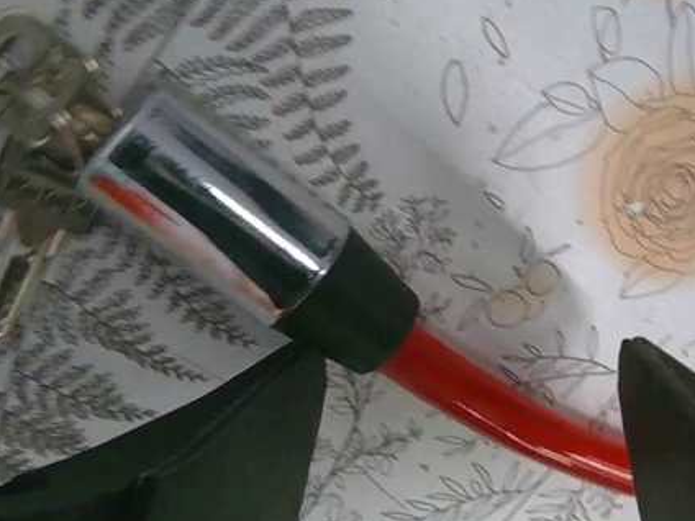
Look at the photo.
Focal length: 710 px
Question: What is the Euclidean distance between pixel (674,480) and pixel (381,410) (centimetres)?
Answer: 7

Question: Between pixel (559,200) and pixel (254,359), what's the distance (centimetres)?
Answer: 7

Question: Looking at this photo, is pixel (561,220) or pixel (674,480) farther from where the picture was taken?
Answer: pixel (561,220)

